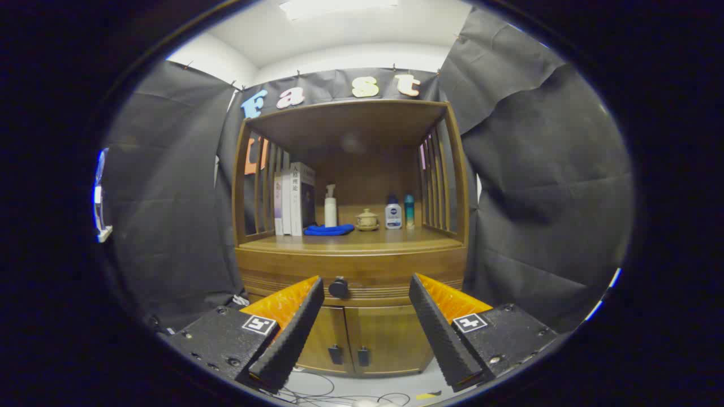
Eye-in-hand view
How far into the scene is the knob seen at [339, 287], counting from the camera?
Around 30.5 centimetres.

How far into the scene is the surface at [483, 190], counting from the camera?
Around 88.3 centimetres.

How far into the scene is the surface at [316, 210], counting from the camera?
Around 69.9 centimetres.

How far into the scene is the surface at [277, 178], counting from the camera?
Around 54.8 centimetres.

